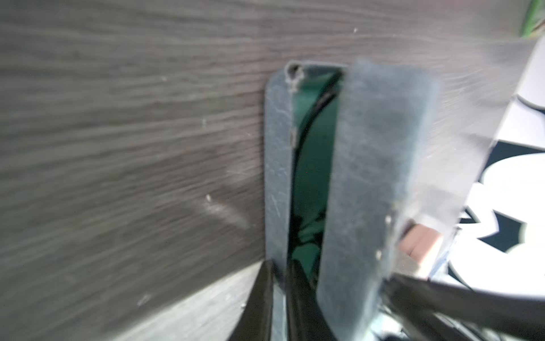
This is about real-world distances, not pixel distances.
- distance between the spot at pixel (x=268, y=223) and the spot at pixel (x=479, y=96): 11.6 in
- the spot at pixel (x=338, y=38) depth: 3.1 in
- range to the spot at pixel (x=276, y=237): 3.4 in
